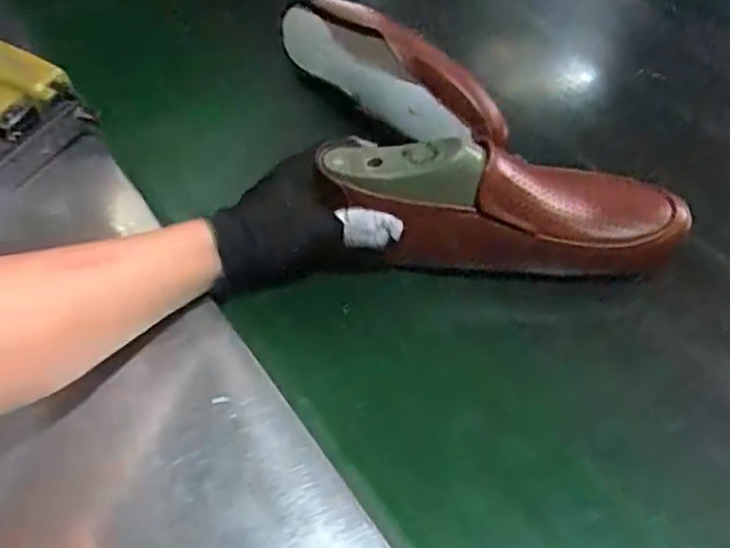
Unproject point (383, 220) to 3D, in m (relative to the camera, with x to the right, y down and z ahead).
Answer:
(0.013, -0.039, 0.484)

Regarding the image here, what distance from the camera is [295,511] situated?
1.261ft

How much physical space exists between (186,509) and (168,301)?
129mm

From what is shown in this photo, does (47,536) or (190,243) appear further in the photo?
(190,243)

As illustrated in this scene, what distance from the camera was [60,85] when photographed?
0.574 m

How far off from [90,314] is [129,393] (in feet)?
0.259

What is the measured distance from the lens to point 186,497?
0.391 meters

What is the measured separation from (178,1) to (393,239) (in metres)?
0.506

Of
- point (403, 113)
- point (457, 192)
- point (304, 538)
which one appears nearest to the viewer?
point (304, 538)

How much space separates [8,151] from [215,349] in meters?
0.263

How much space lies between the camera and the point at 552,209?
1.547 ft

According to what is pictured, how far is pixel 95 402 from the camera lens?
42.9 cm

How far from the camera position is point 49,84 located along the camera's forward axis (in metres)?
0.573

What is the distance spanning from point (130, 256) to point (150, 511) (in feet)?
0.492

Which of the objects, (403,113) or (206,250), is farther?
(403,113)

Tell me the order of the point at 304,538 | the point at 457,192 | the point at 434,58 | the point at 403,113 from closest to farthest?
the point at 304,538
the point at 457,192
the point at 434,58
the point at 403,113

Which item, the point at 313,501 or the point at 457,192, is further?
the point at 457,192

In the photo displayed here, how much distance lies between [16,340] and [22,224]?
21.4cm

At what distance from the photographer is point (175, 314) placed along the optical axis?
0.460m

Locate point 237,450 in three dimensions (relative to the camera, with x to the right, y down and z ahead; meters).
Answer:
(-0.078, 0.107, 0.407)

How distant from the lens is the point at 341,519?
1.253 ft

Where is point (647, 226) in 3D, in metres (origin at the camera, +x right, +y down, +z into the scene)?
(0.207, -0.034, 0.488)

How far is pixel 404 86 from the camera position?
0.562 m
